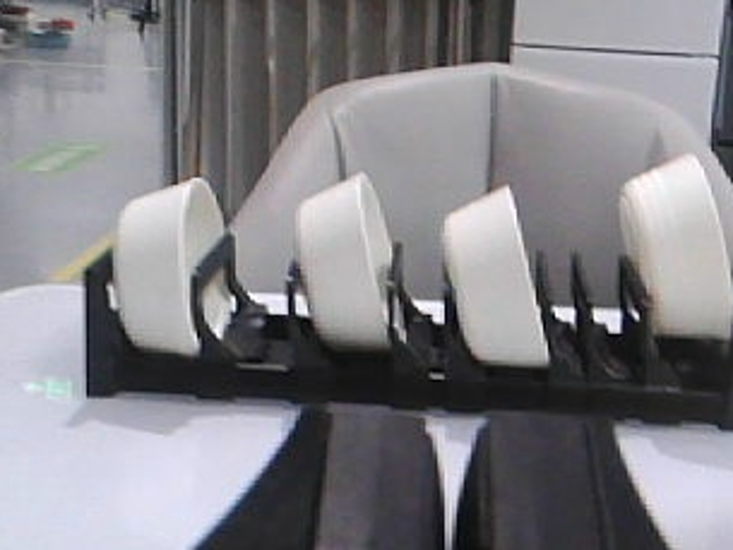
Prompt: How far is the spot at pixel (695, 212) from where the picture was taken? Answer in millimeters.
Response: 686 millimeters

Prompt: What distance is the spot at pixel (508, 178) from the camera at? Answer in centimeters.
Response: 106.3 centimeters

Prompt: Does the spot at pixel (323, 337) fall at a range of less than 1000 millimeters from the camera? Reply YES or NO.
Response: YES

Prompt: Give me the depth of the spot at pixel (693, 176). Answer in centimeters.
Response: 70.8 centimeters

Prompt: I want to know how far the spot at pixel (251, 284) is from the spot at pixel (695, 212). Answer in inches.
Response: 15.8 inches

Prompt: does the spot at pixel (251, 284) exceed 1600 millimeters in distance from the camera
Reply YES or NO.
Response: NO

